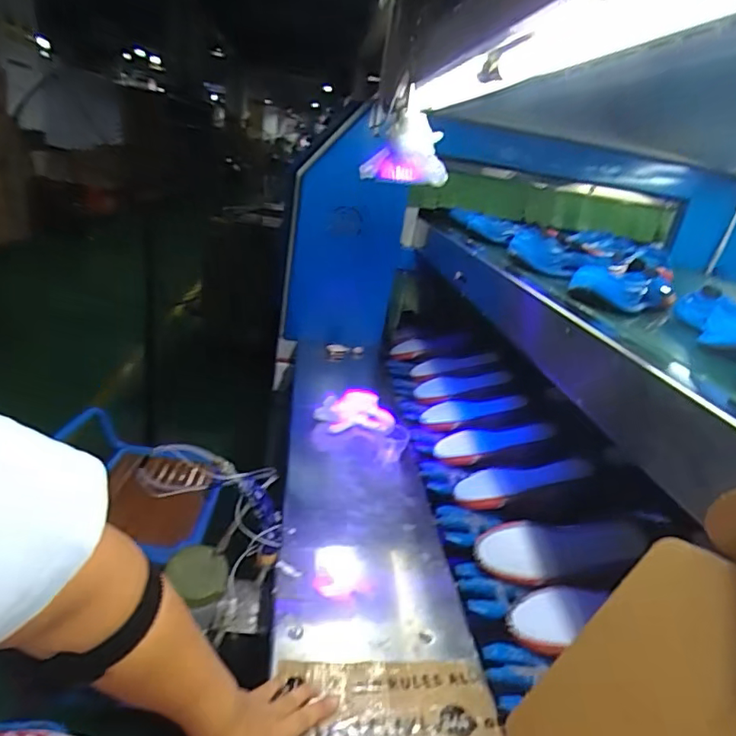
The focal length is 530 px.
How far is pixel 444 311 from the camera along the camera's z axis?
1506 mm

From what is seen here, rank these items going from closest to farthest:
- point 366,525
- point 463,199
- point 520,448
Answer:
point 366,525
point 520,448
point 463,199

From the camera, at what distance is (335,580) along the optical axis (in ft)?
2.267

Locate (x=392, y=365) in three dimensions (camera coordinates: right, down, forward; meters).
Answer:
(0.073, -0.008, 1.547)

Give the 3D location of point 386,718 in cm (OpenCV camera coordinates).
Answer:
(1.9, 34.9, 52.2)

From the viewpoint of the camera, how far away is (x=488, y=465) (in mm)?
1002

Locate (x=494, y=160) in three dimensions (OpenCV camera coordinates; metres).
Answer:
(0.325, -0.536, 1.355)

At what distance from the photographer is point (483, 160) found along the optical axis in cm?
135.0

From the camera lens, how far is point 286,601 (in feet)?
2.106

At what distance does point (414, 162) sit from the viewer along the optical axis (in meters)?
0.885

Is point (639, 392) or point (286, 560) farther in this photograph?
point (286, 560)

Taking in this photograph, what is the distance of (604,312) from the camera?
66.5 cm

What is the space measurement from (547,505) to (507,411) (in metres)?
0.336

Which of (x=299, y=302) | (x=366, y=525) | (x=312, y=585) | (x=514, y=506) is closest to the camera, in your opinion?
(x=312, y=585)

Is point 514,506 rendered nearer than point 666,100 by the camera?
Yes

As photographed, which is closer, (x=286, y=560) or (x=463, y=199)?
(x=286, y=560)

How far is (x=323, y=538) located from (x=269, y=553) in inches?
3.76

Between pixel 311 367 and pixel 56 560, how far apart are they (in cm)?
122.8

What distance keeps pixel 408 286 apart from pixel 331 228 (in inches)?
10.68

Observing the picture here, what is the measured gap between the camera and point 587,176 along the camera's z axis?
1.440 m

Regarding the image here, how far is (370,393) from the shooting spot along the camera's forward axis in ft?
3.832

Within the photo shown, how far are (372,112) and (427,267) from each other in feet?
1.348

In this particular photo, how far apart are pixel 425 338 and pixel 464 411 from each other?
480 millimetres
